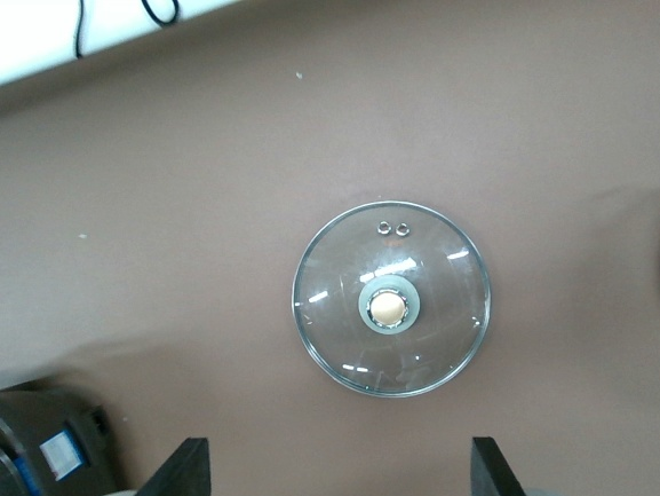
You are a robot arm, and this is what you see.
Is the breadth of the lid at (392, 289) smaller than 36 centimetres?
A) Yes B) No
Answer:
A
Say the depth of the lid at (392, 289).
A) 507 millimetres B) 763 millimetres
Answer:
A
